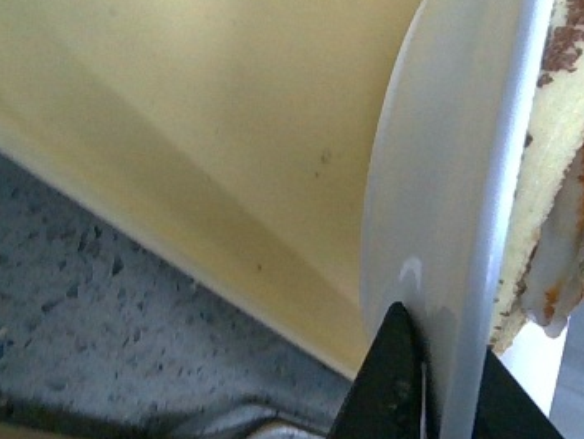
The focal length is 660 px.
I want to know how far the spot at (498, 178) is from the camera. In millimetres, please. roughly 67 millimetres
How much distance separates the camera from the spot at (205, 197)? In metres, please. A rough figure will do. roughly 0.14 metres
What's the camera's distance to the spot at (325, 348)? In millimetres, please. roughly 178 millimetres
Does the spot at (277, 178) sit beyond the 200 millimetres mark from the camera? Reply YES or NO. NO
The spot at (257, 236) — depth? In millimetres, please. roughly 151 millimetres
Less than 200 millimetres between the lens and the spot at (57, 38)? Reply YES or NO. YES
